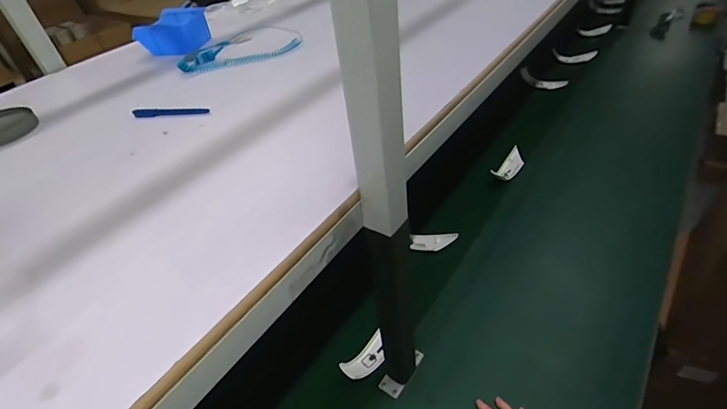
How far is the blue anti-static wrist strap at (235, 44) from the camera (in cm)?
85.1
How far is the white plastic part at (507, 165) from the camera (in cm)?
116.4
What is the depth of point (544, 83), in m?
1.442
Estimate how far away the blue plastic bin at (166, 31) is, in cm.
91.8
